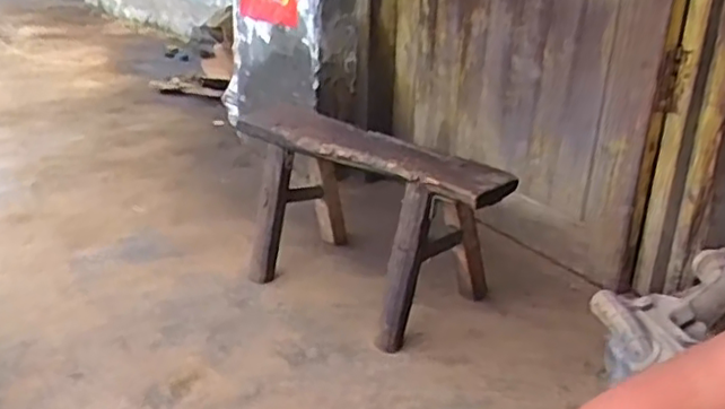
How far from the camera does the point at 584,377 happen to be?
1.092m

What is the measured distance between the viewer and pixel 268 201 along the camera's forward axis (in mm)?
1289

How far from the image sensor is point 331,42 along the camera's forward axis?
65.73 inches

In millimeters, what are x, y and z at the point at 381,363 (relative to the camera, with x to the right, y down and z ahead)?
(28, 238, 1081)

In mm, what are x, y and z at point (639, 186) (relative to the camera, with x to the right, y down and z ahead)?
(466, -29, 1213)

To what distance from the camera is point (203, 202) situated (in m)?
1.667

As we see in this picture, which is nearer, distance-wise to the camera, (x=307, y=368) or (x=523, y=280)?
(x=307, y=368)

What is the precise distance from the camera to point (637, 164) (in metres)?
1.203

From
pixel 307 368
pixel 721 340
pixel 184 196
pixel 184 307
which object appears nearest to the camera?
pixel 721 340

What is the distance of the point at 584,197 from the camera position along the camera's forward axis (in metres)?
1.284

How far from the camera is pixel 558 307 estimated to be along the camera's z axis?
122.5cm

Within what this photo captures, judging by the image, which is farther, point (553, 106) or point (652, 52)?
point (553, 106)

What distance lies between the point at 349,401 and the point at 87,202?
3.048 ft

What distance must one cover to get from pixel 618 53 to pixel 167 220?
973 mm

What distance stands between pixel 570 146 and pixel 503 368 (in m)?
0.421

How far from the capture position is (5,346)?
3.674 ft

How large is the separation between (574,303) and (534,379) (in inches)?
9.39

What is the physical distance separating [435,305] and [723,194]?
492mm

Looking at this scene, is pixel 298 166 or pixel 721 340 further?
pixel 298 166

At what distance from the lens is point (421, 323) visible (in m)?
1.176

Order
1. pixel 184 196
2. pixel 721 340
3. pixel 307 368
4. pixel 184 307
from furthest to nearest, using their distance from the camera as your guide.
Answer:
pixel 184 196 > pixel 184 307 > pixel 307 368 > pixel 721 340

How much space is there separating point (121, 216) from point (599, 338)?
1.018m

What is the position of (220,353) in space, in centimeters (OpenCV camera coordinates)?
(-21.7, 22.7, 110.4)
